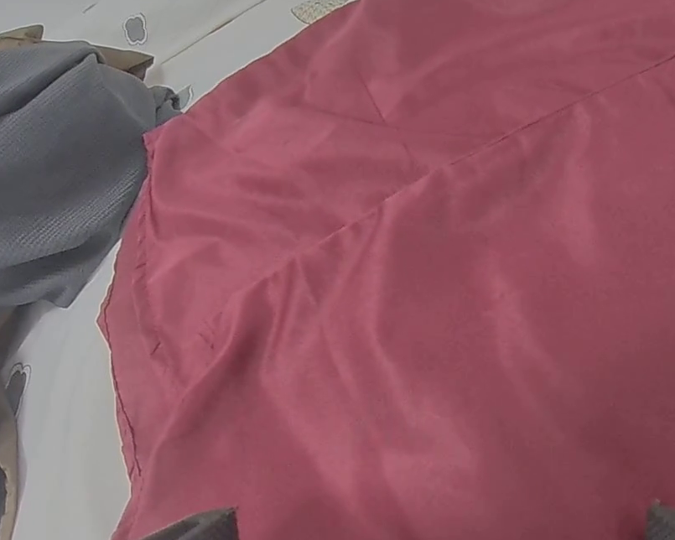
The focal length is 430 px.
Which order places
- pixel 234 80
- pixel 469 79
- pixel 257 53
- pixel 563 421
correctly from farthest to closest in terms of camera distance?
pixel 257 53, pixel 234 80, pixel 469 79, pixel 563 421

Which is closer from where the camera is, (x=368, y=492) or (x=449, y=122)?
(x=368, y=492)

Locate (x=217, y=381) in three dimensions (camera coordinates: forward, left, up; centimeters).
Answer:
(15.1, 4.3, -3.9)

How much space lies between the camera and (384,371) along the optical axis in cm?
12.3

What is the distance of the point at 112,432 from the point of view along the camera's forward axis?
17.8 cm

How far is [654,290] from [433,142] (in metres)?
0.109

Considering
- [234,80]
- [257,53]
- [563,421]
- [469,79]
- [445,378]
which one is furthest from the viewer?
[257,53]

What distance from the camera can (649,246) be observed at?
0.106 metres

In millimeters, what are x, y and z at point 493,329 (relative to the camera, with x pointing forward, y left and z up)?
(115, -43, -16)

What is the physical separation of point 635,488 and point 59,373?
0.271 meters

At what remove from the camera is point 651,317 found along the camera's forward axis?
9.4 cm

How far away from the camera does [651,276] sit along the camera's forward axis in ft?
0.329

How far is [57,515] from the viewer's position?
0.552 feet

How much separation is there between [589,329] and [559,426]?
0.028 meters

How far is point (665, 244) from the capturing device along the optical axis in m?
0.103

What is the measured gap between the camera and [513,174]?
14.5cm

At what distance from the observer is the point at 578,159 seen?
0.136 metres

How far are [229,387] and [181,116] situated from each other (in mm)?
224

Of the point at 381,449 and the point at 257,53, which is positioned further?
the point at 257,53

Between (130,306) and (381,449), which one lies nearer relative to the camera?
(381,449)

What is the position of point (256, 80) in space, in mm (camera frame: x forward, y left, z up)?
(286, 58, 127)

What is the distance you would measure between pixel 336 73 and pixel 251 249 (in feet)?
0.412

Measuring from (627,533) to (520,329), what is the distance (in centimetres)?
6.0
